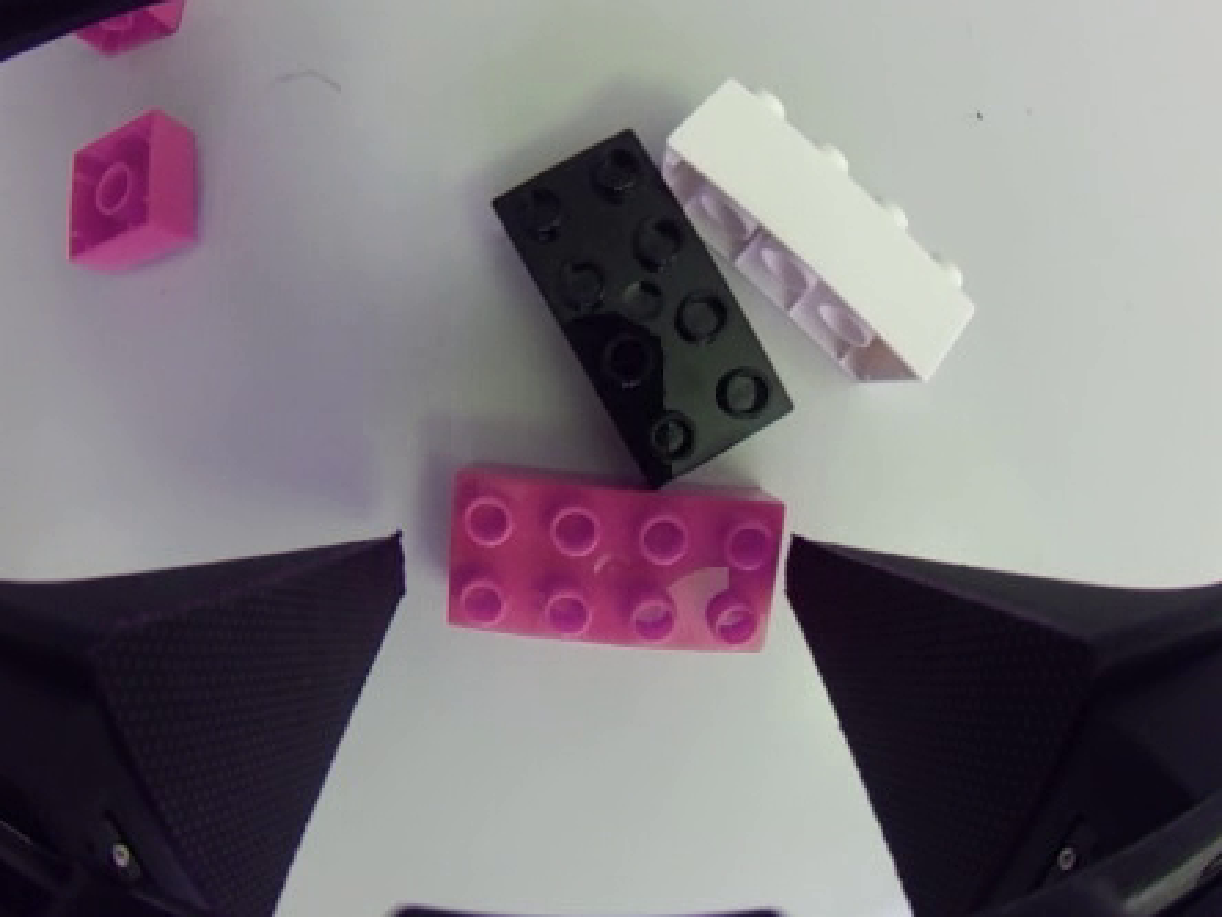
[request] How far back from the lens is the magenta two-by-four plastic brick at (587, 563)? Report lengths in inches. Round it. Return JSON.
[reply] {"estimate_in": 4}
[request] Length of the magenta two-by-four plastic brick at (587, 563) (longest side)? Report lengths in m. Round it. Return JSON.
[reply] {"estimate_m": 0.06}
